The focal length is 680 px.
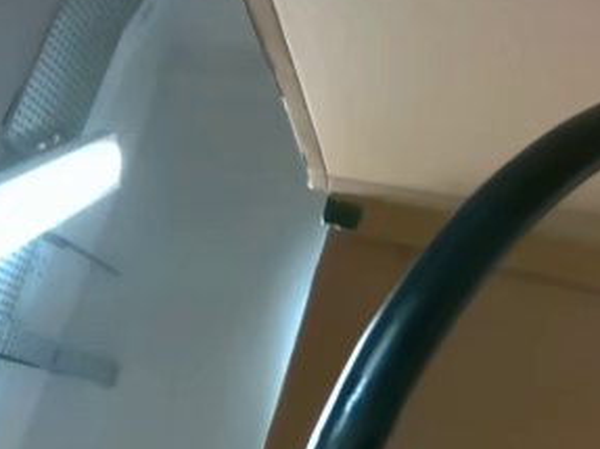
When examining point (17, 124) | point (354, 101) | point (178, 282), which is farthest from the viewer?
point (178, 282)

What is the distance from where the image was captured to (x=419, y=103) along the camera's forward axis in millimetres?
878

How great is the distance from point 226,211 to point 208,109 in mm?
533

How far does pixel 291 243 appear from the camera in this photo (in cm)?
276.3

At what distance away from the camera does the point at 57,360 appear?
283.8 centimetres

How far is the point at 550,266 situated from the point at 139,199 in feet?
7.570

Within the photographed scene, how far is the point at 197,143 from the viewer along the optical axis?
10.067ft

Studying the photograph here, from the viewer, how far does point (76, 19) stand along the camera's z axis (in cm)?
270.3

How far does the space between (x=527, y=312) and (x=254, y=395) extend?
1724 mm

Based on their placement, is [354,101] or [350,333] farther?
[350,333]

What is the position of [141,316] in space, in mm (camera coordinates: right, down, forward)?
(-667, 389, 2820)

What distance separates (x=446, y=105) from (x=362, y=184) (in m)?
0.303

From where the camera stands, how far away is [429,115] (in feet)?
2.931

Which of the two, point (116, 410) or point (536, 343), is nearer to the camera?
point (536, 343)

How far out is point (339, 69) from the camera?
0.867m

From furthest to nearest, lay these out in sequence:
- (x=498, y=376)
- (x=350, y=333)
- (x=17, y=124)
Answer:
(x=17, y=124), (x=350, y=333), (x=498, y=376)

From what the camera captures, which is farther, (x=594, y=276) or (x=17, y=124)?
(x=17, y=124)

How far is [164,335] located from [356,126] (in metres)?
1.980

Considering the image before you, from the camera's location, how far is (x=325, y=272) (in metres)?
1.165

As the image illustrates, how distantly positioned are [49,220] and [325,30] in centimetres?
185.1

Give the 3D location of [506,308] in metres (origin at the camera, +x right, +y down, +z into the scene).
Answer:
(0.310, 0.126, 1.017)

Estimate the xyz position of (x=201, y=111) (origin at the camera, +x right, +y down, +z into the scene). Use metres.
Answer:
(-0.450, -0.512, 3.126)

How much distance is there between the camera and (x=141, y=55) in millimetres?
3098
